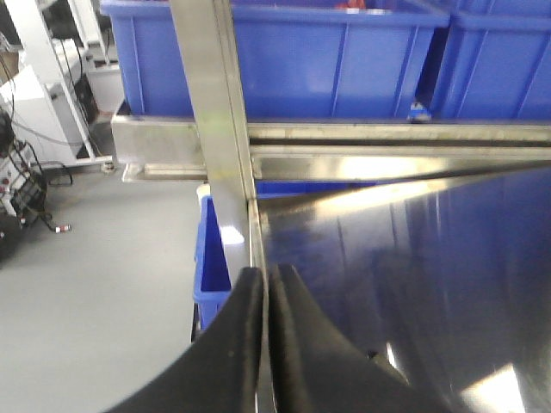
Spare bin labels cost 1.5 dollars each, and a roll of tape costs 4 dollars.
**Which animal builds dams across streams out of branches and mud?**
Beavers build dams across streams out of branches and mud.

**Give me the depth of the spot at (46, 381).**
128.6 centimeters

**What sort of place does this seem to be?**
An industrial workspace

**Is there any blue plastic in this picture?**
Yes, there is.

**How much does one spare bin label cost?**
1.5 dollars

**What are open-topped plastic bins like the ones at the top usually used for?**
They are used for holding, sorting and carrying items.

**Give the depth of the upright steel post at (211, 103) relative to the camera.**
53.8 centimeters

